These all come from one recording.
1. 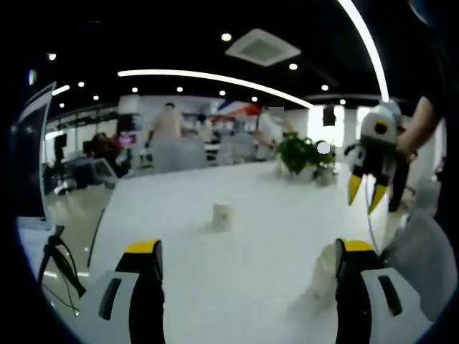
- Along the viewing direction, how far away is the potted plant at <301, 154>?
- 824 millimeters
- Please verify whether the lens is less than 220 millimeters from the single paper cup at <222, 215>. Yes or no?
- no
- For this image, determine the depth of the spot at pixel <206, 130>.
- 4265 millimeters
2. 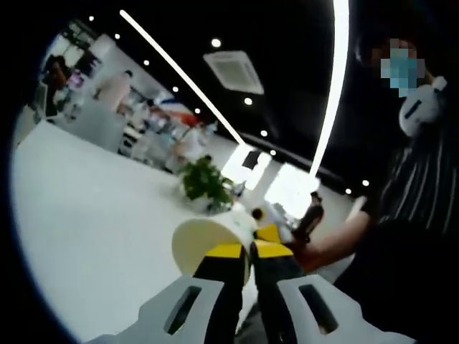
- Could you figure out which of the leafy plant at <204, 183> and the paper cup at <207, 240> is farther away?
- the leafy plant
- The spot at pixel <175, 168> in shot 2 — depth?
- 1572 millimeters
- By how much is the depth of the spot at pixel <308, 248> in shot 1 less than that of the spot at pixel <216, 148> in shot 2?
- 6117 millimeters
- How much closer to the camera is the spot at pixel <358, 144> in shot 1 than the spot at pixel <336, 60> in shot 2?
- 843 millimeters
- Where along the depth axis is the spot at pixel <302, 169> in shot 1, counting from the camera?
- 870 millimeters
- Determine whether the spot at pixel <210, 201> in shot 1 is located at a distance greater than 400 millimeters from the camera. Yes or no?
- yes
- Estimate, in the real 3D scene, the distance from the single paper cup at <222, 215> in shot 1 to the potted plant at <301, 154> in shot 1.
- 613 millimeters
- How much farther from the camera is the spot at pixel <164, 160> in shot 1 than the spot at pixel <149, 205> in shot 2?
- 450 millimeters
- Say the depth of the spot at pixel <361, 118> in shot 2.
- 1924 millimeters
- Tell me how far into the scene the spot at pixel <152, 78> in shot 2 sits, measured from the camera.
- 3491 millimeters
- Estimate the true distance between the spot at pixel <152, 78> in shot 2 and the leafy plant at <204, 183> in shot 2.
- 5032 millimeters
